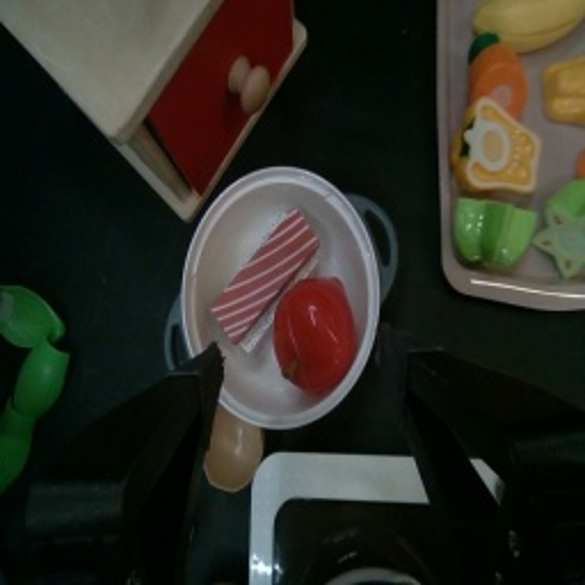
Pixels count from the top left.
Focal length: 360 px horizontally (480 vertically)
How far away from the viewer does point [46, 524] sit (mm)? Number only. 68
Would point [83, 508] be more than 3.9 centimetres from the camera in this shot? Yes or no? Yes.
